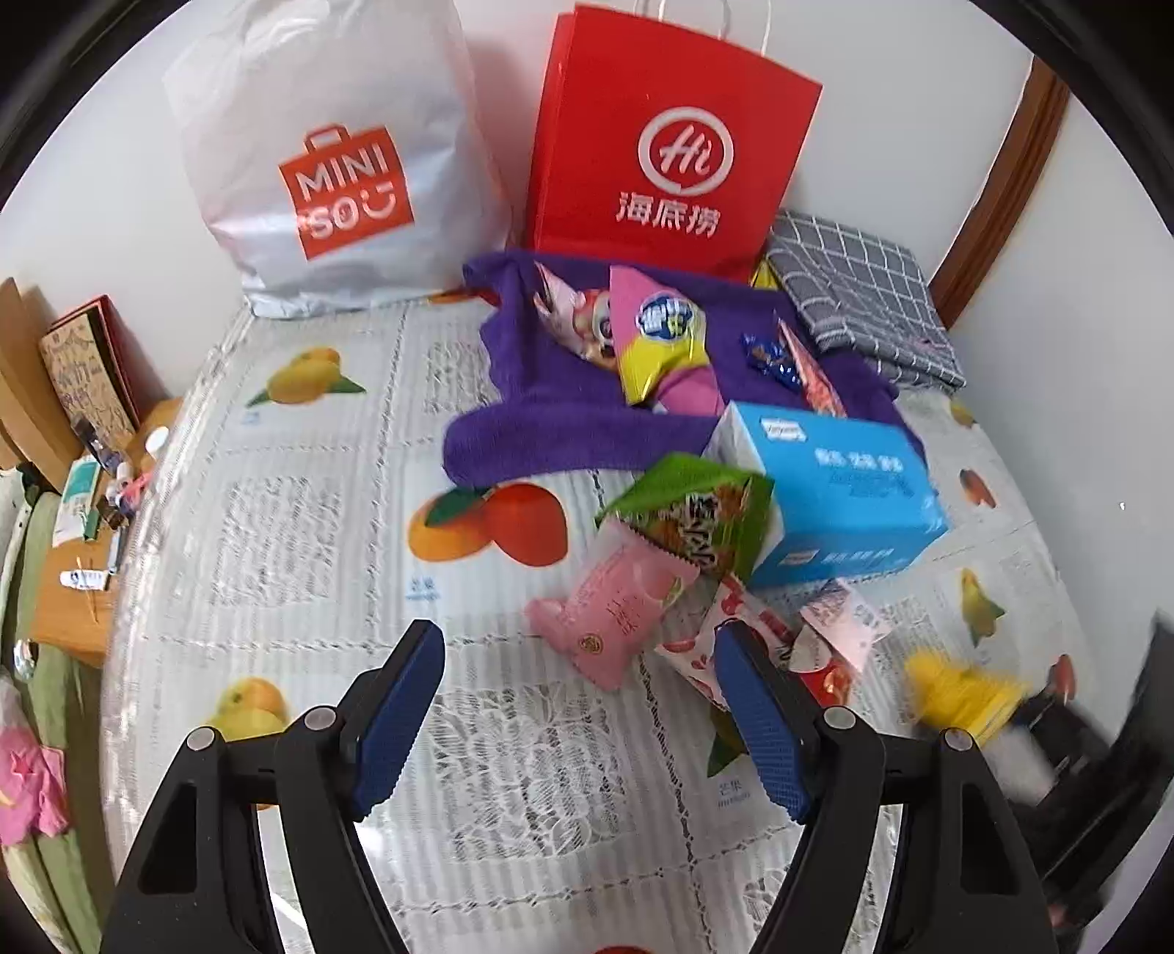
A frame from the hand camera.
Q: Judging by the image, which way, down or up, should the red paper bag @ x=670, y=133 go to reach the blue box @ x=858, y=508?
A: Down
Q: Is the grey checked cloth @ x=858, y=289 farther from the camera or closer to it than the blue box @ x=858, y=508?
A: Farther
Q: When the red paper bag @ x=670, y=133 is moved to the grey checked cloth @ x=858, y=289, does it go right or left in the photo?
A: Right
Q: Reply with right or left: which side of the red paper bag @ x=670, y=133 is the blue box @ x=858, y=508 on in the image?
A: Right
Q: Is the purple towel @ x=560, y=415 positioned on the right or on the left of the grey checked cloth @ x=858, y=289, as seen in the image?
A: Left
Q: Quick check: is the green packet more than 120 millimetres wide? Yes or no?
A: No
